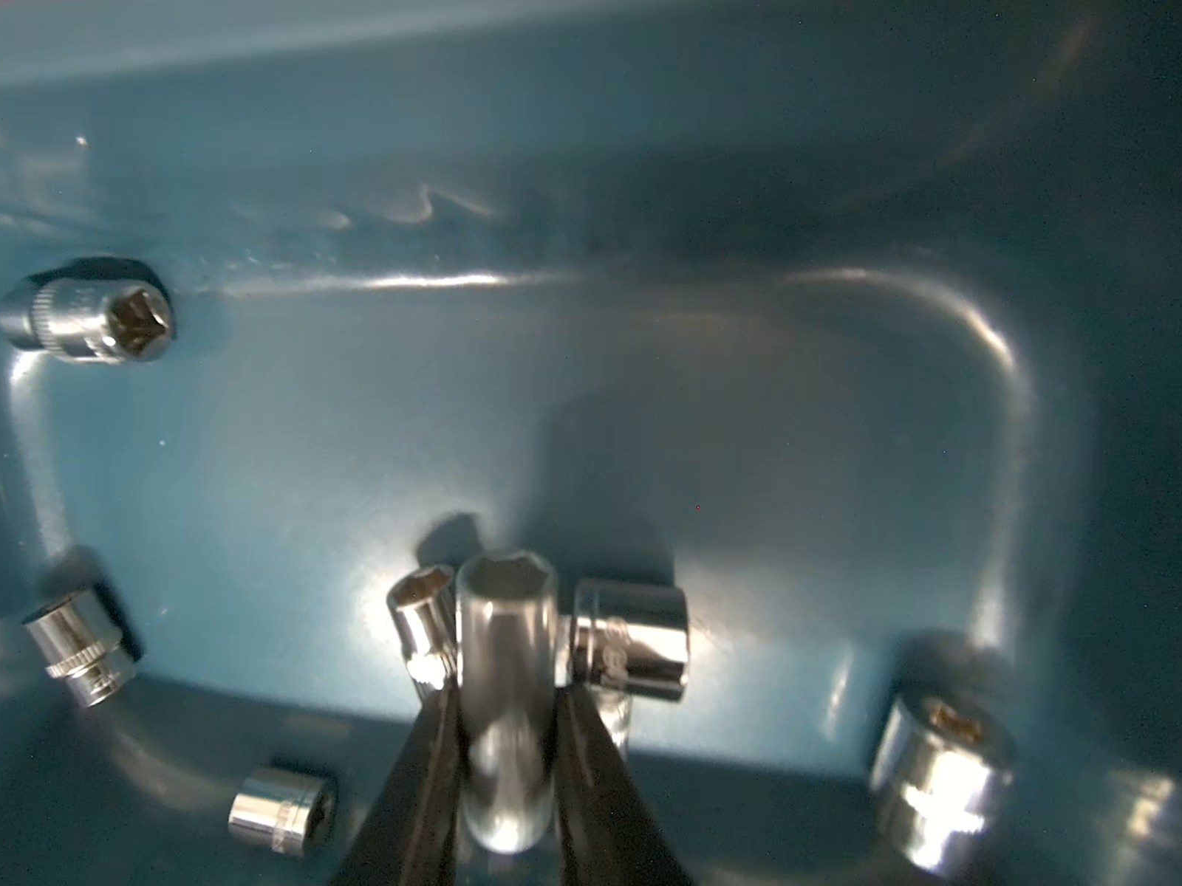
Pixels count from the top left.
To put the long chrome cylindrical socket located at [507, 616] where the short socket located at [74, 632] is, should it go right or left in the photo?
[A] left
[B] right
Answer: [A] left
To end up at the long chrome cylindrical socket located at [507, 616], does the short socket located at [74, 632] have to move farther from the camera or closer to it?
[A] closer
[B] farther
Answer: [A] closer
